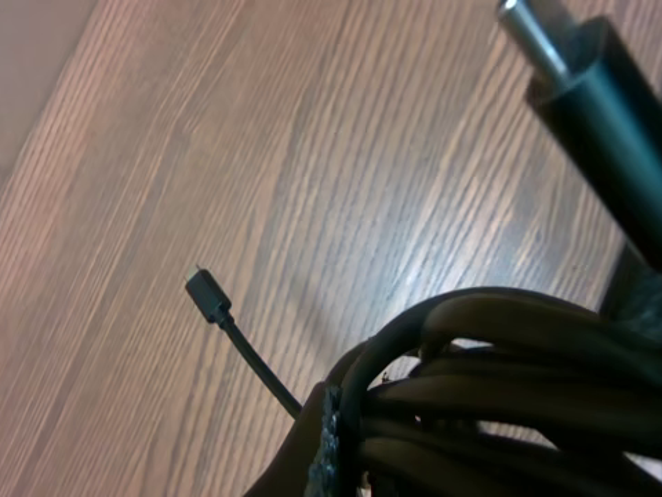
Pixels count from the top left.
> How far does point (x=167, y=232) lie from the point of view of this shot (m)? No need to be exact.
Close to 0.36 m.
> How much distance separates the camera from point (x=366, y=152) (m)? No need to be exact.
I'd say 0.32 m.
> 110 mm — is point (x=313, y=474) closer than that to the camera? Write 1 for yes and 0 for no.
1
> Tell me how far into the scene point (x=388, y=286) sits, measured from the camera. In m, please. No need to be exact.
0.29 m or so.
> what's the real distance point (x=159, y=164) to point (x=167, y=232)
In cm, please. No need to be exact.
Roughly 6 cm in a straight line.
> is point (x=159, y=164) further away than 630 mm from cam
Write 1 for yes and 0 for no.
0
